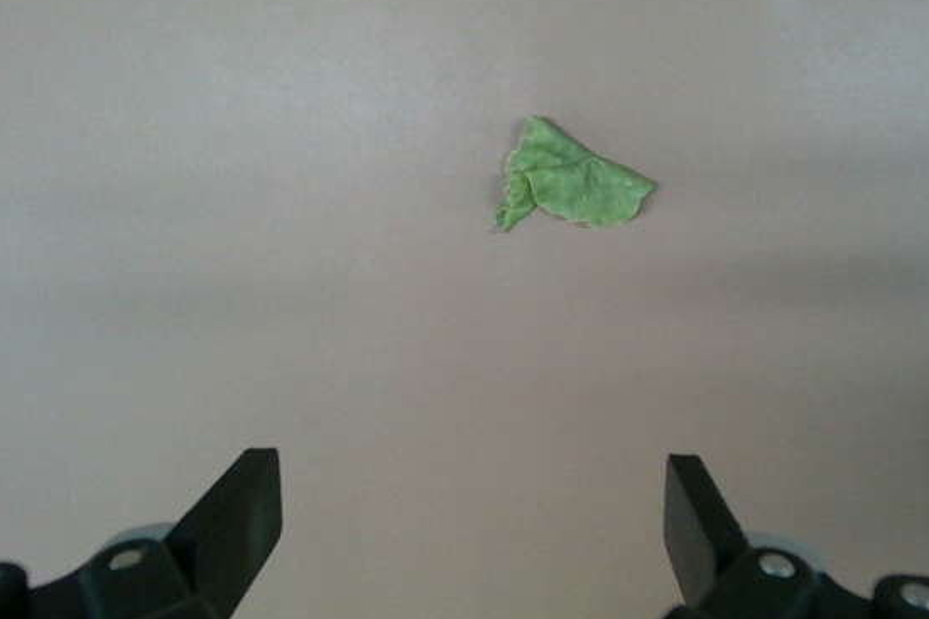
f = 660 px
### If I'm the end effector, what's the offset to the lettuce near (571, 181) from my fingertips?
5.4 cm right; 7.6 cm up; 36.0 cm forward

